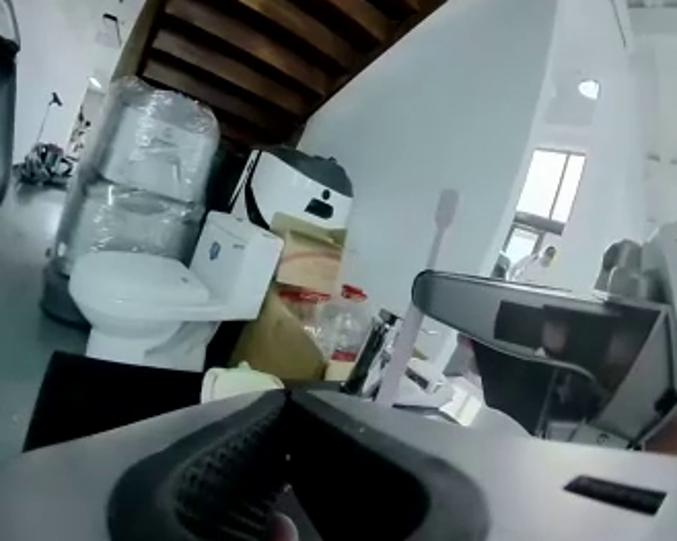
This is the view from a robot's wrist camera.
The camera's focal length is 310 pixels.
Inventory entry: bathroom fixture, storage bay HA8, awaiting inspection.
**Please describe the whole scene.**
This is a tilted indoor view of a bright room with pale walls and a wooden staircase overhead. Various items are gathered below the stairs, including a white toilet, something wrapped in clear plastic, a cardboard box and clear containers with red lids. Dark gripper parts fill the bottom of the view, and a tall window lets in light on the right.

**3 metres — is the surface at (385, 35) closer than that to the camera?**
Yes.

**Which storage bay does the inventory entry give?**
Storage bay HA8.

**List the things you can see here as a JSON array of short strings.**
["wooden stairs", "plastic-wrapped item", "white toilet", "cardboard box", "clear containers with red lids", "black and white rounded object", "window", "pale wall", "dark gripper parts"]

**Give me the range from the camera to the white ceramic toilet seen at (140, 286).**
About 0.83 metres from the camera.

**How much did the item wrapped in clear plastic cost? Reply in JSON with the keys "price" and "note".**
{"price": null, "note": "The photo doesn't show what it cost, so I can't tell."}

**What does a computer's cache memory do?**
It keeps frequently used data close to the processor so that it can be reached faster.

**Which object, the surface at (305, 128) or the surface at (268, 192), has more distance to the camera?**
The surface at (305, 128) is farther.

